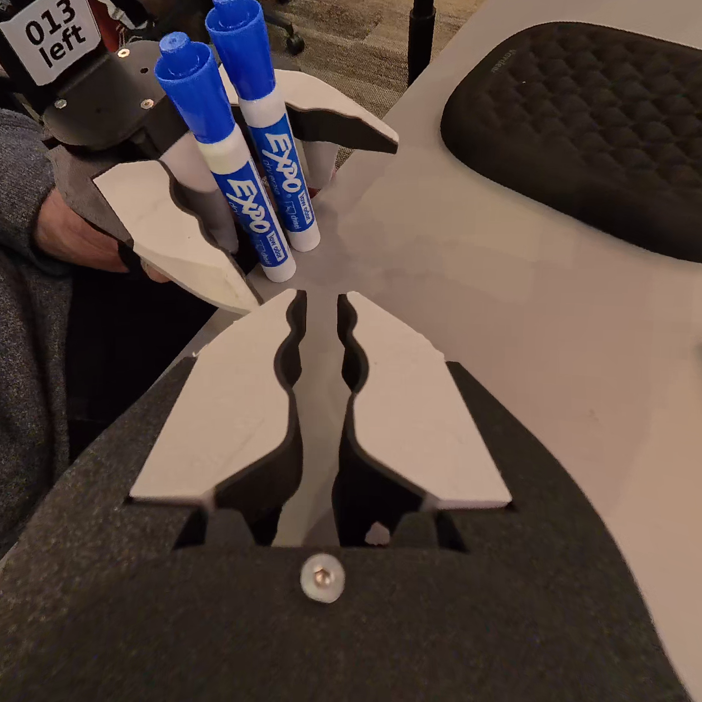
The distance between the lens and point (555, 692) is 5 cm.
From the look of it, point (514, 254) is 20 cm from the camera.
From the lens, point (17, 300) is about 21 cm away.
The z-distance from the camera to point (585, 224) is 20 cm.
From where the picture was taken, point (165, 43) is about 9 cm away.
The distance separating point (179, 439) and point (17, 300) is roughly 23 cm.
A straight line from point (165, 43) to point (194, 526) would be 12 cm long.
